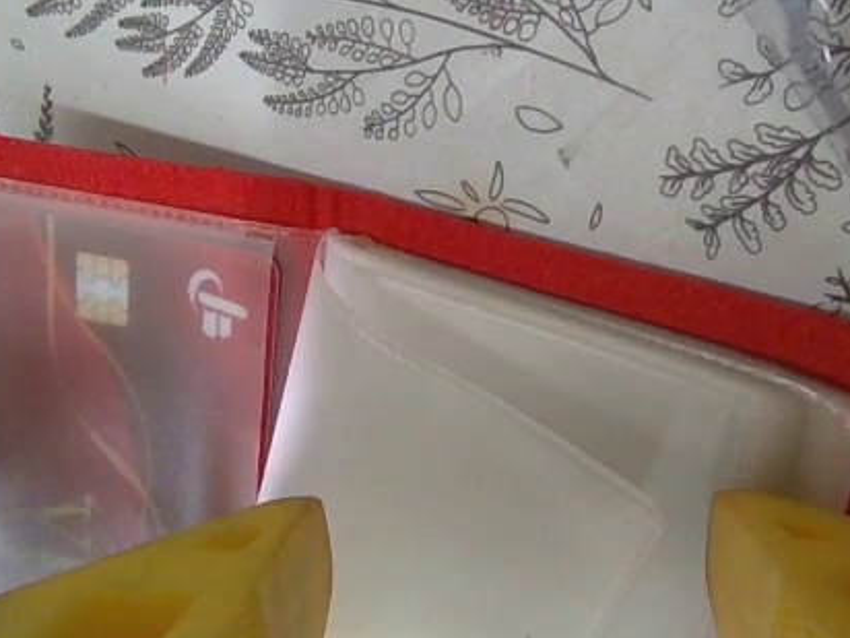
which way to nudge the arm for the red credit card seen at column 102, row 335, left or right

Left, I think.

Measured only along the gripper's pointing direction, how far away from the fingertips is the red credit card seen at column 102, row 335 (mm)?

Around 36 mm forward.

